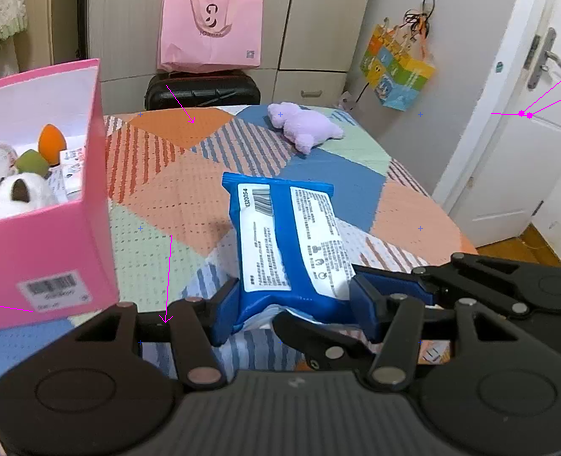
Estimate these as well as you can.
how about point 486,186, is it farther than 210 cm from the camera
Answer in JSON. {"estimate": false}
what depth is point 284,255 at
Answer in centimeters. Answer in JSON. {"estimate_cm": 17.7}
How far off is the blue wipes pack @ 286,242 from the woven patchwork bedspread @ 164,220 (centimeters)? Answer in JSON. {"estimate_cm": 16.2}
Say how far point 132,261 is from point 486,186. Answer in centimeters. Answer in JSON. {"estimate_cm": 115.8}
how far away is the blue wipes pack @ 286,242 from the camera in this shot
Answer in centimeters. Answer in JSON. {"estimate_cm": 18.6}
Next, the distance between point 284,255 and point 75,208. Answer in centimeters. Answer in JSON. {"estimate_cm": 12.1}
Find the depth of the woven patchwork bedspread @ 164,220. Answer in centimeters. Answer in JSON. {"estimate_cm": 29.6}
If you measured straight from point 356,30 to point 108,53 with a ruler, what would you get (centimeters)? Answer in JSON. {"estimate_cm": 97.9}
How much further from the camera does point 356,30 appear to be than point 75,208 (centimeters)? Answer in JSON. {"estimate_cm": 96.3}
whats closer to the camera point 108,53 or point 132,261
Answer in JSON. {"estimate": "point 132,261"}
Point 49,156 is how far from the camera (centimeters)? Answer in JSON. {"estimate_cm": 29.6}
